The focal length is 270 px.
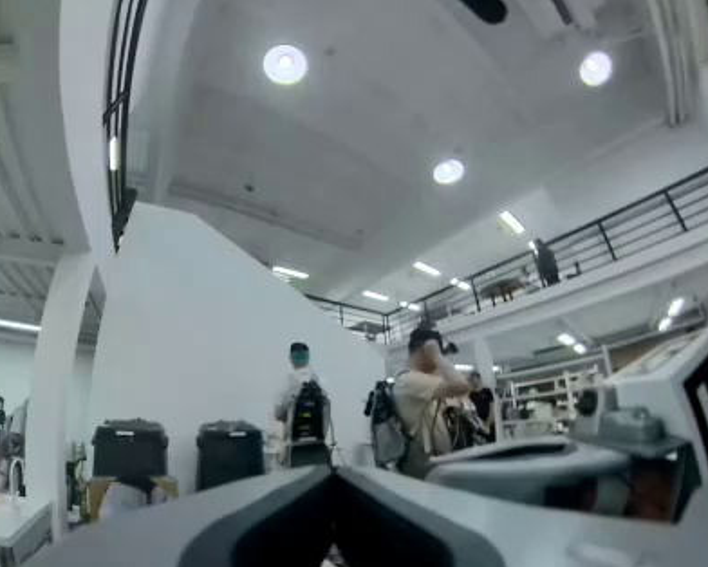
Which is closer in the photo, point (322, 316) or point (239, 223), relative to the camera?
point (322, 316)

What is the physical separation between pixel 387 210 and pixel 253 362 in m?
4.86

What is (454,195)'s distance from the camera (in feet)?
19.79

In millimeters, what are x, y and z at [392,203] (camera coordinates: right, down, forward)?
(901, -1863, 6307)

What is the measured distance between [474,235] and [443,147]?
114.67 inches

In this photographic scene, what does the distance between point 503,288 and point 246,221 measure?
19.865 feet

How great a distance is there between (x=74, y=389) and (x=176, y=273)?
2838mm

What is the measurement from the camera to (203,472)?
1.60m

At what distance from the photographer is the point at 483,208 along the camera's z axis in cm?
628.6

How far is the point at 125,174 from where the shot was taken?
2495 millimetres

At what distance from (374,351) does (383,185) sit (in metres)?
3.61

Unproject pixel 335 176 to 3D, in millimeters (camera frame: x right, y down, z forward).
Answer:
(-369, -2263, 5636)

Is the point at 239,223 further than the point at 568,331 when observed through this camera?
Yes

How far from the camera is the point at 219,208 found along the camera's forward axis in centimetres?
601.9

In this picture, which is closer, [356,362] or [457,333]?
[356,362]

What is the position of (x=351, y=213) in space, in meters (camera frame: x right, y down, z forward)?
(-0.053, -1.689, 6.612)

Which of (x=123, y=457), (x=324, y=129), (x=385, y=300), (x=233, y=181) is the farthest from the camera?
(x=385, y=300)

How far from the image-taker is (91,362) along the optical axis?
10.131ft

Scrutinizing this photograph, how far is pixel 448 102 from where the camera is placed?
423.5 centimetres

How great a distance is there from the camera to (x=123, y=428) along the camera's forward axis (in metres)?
1.35

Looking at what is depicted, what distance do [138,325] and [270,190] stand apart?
4.36 metres

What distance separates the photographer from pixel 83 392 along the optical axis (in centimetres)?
279.4

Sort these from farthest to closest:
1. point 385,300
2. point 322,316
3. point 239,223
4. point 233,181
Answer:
point 385,300 > point 239,223 > point 233,181 > point 322,316
